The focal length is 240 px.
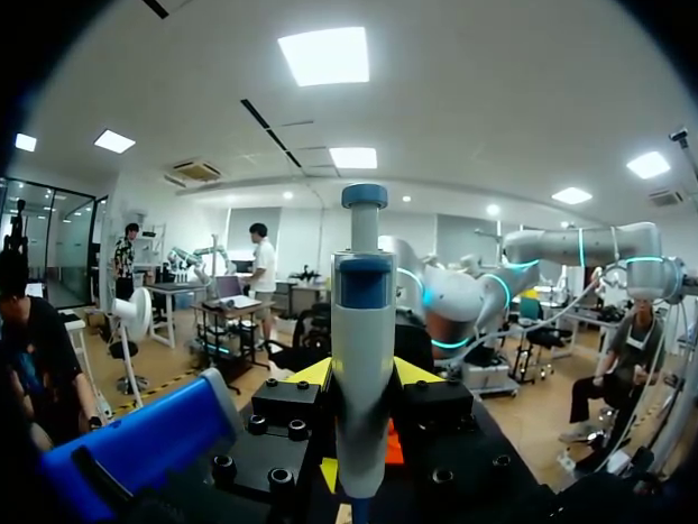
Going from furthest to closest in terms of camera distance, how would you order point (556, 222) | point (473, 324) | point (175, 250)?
1. point (556, 222)
2. point (175, 250)
3. point (473, 324)

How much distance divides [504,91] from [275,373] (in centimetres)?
337.2

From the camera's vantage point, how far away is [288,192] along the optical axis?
4.41 m

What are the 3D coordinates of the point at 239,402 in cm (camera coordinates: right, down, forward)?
(-91.0, 113.0, 155.2)

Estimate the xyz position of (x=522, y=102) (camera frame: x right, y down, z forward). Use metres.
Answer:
(1.431, -1.376, 1.261)

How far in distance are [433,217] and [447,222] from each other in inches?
13.66

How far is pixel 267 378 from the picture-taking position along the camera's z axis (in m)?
2.07

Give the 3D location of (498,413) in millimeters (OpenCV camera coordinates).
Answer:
(1259, 1281, 1418)

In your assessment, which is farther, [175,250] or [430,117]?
[175,250]

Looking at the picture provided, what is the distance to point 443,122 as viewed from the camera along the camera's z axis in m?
1.96

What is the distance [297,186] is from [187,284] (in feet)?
8.12

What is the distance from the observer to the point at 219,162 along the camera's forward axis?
305.2 centimetres

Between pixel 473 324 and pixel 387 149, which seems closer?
pixel 473 324

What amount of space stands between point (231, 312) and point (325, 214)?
398.2cm

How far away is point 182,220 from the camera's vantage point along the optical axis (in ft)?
14.41

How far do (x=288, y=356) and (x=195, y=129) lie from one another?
265.6 cm

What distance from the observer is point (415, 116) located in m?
1.94

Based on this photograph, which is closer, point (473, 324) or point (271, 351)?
point (473, 324)

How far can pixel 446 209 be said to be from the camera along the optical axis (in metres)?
4.72

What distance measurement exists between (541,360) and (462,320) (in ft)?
11.41

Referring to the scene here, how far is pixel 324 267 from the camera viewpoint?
208.33 inches

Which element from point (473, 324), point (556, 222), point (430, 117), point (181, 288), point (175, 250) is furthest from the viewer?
point (556, 222)

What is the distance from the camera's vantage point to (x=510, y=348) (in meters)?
2.97
